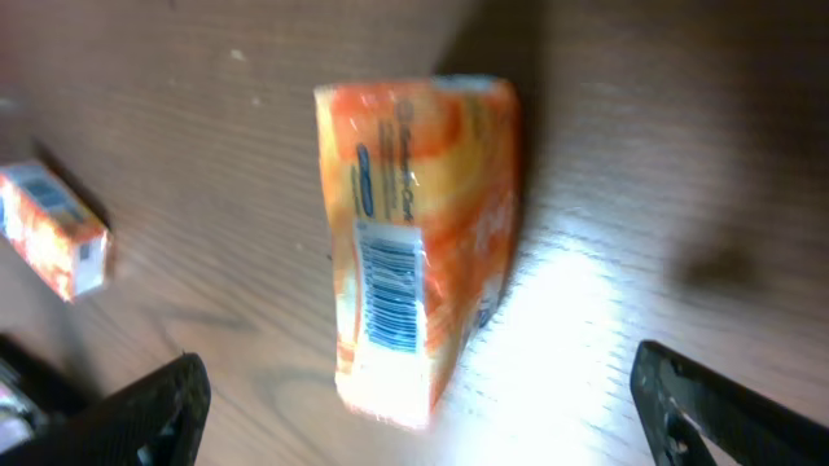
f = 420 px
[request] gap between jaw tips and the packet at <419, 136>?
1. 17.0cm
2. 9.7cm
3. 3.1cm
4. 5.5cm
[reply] 4. 5.5cm
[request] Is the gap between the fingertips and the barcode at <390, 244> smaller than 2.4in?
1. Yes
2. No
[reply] 1. Yes
